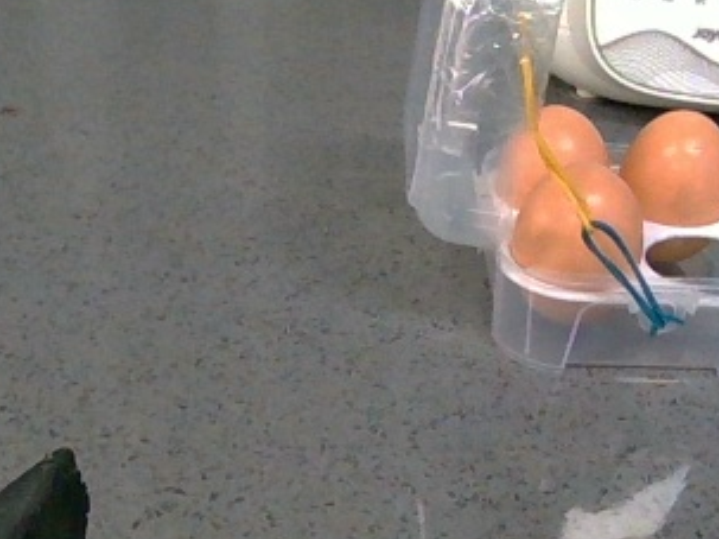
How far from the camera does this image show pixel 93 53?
57.0 cm

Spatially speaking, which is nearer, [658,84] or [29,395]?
[29,395]

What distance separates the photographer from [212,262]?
36.9 cm

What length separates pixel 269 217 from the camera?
400 mm

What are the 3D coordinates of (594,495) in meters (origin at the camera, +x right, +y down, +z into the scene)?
(0.067, 0.064, 0.267)

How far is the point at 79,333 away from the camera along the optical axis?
326 millimetres

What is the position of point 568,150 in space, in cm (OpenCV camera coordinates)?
(7.1, -4.0, 31.9)

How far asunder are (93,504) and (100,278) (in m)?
0.12

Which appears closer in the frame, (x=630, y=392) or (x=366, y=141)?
(x=630, y=392)

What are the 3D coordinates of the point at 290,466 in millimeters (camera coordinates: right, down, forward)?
(-20, 57, 273)

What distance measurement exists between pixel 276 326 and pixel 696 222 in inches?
5.95

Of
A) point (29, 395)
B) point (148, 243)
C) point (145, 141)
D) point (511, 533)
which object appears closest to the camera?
point (511, 533)

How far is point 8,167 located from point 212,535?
248 mm

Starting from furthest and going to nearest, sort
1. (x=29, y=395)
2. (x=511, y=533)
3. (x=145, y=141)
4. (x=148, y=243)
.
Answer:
(x=145, y=141) → (x=148, y=243) → (x=29, y=395) → (x=511, y=533)

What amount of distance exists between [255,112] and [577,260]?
0.811 feet

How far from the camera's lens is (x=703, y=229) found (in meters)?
0.33

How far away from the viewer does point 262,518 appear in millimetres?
255

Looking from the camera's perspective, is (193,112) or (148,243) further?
(193,112)

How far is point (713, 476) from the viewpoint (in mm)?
274

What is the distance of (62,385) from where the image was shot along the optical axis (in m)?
0.30

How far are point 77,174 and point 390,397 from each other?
8.13 inches

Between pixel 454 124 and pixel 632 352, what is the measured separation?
97 mm

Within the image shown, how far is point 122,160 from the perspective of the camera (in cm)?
44.4
